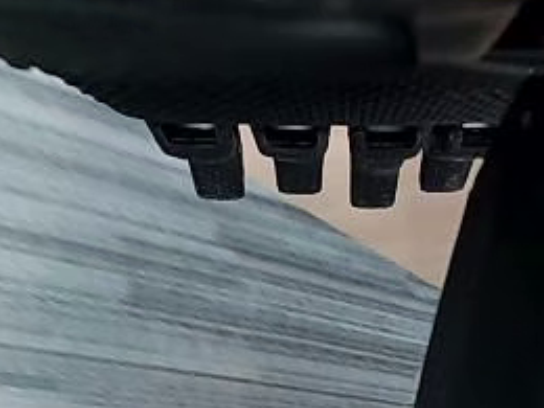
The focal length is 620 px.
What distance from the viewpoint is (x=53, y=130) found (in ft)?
1.966

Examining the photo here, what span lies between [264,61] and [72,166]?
57.0cm

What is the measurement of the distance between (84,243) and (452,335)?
0.567m

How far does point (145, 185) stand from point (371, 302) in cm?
28.9

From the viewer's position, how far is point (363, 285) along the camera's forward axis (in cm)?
72.3

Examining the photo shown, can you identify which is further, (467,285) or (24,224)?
(24,224)

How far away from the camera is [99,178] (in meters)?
0.610

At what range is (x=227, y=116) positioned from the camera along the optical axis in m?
0.083

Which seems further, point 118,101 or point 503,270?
point 118,101

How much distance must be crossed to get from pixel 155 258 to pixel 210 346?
10.3 centimetres

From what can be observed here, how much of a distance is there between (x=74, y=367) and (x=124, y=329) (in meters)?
0.055

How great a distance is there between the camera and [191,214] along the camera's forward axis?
644 mm

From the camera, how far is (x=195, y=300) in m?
0.633

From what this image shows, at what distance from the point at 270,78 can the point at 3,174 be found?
55.9 cm

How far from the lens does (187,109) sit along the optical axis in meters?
0.082

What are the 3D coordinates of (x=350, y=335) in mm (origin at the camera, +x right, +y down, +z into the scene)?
(91, 152, 706)

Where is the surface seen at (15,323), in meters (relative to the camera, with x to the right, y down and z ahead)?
(-0.220, 0.105, 0.558)

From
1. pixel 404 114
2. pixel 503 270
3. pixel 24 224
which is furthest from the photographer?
pixel 24 224

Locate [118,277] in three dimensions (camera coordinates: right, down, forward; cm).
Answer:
(-14.3, 7.0, 60.3)

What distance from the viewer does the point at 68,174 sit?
23.58 inches

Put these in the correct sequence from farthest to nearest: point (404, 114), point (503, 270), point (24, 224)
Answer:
point (24, 224)
point (404, 114)
point (503, 270)

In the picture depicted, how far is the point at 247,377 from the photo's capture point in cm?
64.4

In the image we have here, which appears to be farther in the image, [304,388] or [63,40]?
[304,388]
